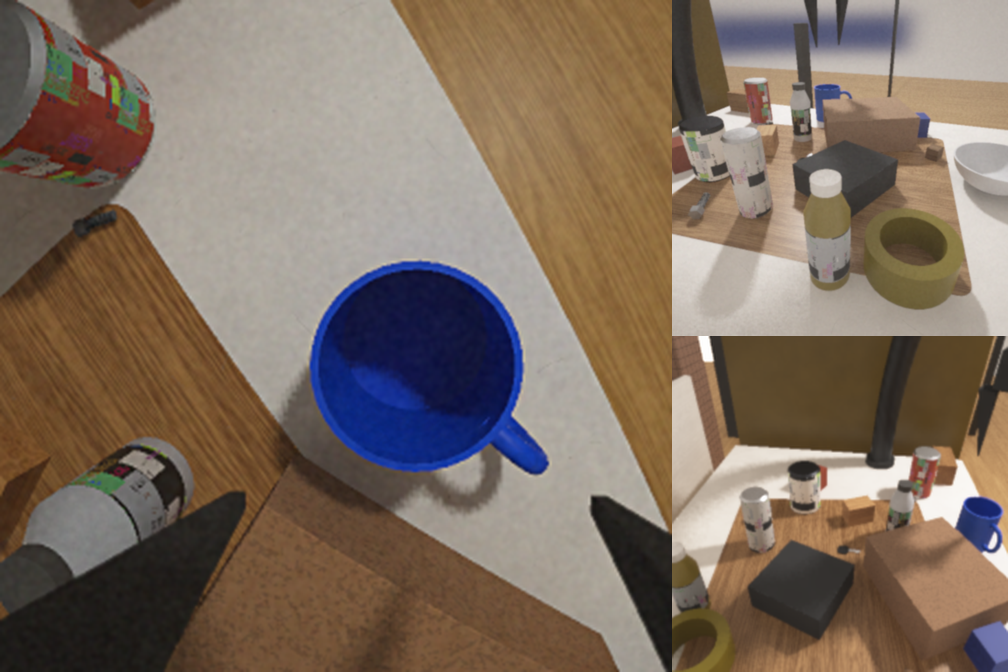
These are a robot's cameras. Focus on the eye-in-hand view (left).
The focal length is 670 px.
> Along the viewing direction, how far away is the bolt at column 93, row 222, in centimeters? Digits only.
33.7
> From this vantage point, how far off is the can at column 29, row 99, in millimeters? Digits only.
219
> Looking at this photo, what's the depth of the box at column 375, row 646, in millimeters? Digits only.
269
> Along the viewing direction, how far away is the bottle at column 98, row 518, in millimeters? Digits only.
255
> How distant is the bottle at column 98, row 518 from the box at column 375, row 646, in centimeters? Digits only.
12.8
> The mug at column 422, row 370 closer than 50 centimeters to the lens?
yes
